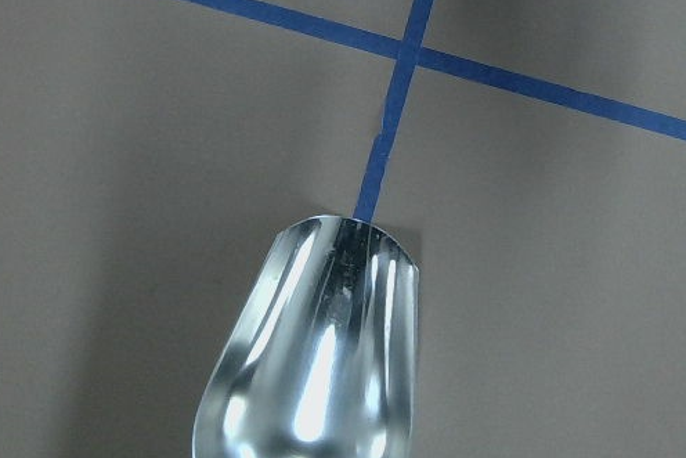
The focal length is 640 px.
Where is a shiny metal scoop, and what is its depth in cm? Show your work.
Position in the image: (306, 407)
Edge pixels: (221, 353), (413, 358)
Apparent size = sqrt((413 - 221)^2 + (358 - 353)^2) = 192 px
True size ≈ 9.0 cm
Distance from the camera = focal length * true size / apparent size = 640 * 9.0 / 192 = 30.0 cm
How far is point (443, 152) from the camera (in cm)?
32.4
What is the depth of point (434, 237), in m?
0.32
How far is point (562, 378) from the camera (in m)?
0.33
